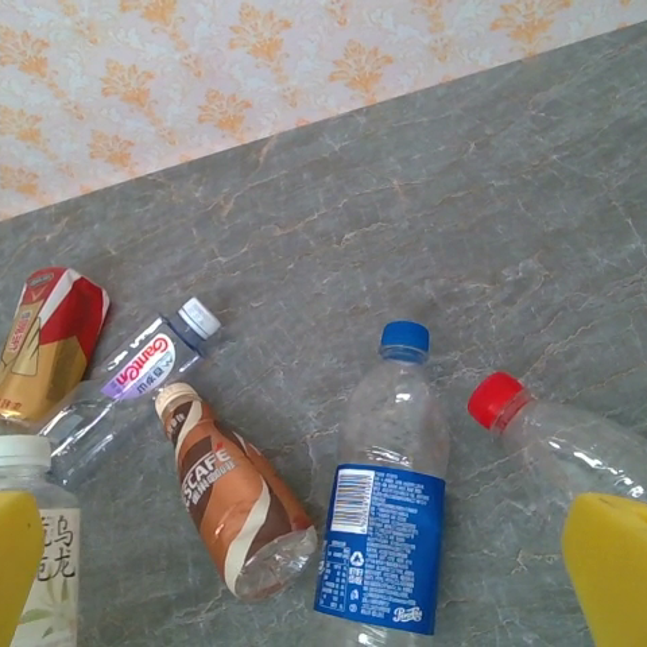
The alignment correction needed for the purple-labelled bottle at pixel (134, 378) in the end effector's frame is 12.4 centimeters to the left and 13.8 centimeters down.
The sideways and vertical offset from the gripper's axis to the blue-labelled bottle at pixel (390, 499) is 4.7 centimeters to the right and 13.4 centimeters down.
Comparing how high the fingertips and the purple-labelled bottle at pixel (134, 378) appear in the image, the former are lower.
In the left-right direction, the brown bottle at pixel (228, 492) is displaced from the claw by 4.3 centimeters to the left.
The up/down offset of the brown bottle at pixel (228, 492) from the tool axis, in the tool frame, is 15.4 centimeters down.
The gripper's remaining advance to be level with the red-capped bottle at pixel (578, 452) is 14.1 centimeters.
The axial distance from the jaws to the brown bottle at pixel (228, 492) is 16.4 centimeters.
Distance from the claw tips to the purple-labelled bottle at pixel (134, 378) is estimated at 32.3 centimeters.
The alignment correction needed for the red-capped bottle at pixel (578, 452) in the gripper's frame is 14.1 centimeters to the right and 10.5 centimeters down.
